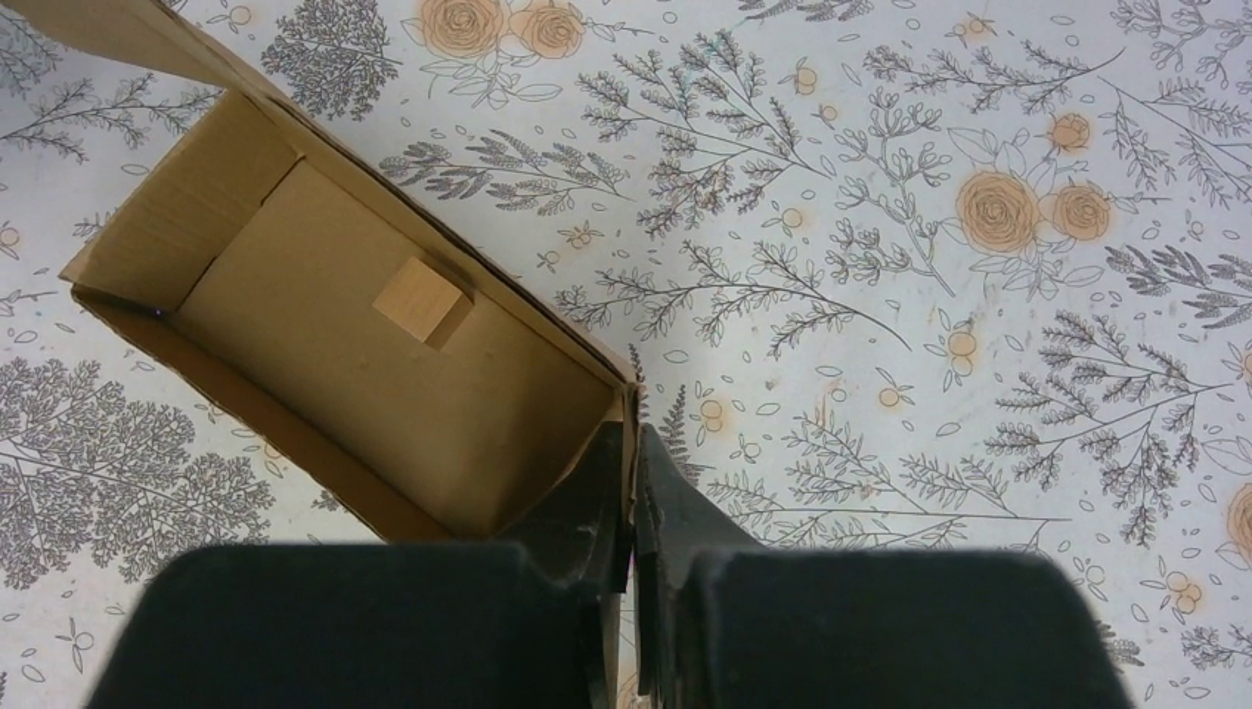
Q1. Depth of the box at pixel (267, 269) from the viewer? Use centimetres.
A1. About 26.2 cm.

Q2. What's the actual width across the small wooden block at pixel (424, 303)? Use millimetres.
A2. About 30 mm, judging by the image.

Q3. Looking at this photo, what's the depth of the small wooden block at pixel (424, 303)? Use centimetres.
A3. Its depth is about 24.5 cm.

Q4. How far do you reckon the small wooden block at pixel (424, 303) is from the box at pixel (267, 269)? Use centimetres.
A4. Close to 7.4 cm.

